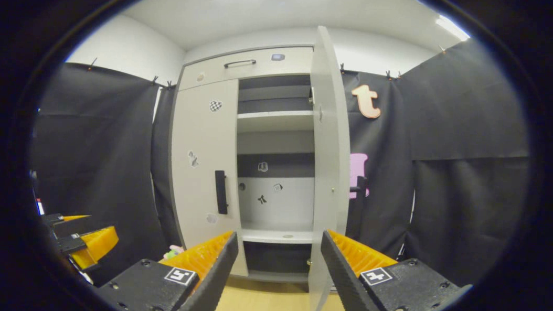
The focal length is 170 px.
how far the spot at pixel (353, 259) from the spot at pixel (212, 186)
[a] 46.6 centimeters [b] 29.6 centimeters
a
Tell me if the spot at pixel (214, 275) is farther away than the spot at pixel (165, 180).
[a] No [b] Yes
a
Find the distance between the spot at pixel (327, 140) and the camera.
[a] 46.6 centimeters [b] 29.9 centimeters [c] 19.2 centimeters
b
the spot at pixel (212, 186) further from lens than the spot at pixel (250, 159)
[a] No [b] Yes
a
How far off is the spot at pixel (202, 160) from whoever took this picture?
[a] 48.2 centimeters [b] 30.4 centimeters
a
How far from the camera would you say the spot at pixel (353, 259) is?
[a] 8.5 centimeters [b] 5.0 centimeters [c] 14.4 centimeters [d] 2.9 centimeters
a
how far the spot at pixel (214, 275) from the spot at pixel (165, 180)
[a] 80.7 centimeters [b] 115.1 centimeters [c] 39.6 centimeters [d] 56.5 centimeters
b
